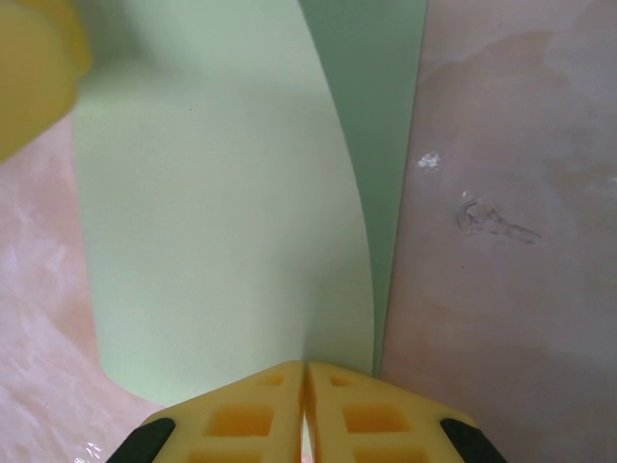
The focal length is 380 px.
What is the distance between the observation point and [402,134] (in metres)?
0.070

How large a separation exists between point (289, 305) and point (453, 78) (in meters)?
0.058

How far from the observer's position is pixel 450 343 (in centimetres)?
7.4

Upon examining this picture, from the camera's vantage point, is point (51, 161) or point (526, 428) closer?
point (526, 428)

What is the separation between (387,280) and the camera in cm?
7.8

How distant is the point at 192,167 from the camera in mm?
93

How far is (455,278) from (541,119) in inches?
1.20

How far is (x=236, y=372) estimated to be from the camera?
102 mm

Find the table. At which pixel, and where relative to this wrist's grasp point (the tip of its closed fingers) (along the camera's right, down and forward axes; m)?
[521, 329], offset (0.038, -0.018, -0.025)

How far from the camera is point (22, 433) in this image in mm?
165

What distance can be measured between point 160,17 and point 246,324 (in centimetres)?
7.6

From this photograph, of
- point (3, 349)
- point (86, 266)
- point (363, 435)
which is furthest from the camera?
point (3, 349)

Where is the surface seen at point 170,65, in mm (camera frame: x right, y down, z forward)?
(-33, -40, 89)

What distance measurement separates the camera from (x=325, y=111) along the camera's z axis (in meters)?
0.076

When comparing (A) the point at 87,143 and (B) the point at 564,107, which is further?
(A) the point at 87,143

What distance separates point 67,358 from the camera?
137 mm

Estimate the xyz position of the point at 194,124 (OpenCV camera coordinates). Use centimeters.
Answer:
(-2.7, -2.6, 9.0)

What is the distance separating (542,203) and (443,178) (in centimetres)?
1.6
